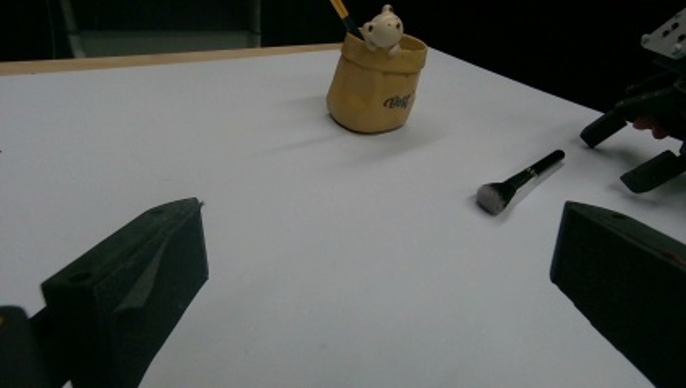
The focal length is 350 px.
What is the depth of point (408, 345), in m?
0.163
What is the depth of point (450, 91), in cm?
47.6
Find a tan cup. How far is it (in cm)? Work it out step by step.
Location: (372, 91)
Endpoints: (361, 131), (384, 50)
Size in the image = sqrt((384 - 361)^2 + (131 - 50)^2) = 84 px
Actual size: about 7.1 cm
Depth = focal length * actual size / size in the image = 350 * 7.1 / 84 = 29.6 cm
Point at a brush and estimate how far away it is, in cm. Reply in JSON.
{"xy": [495, 193], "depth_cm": 25.1}
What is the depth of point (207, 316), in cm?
15.7
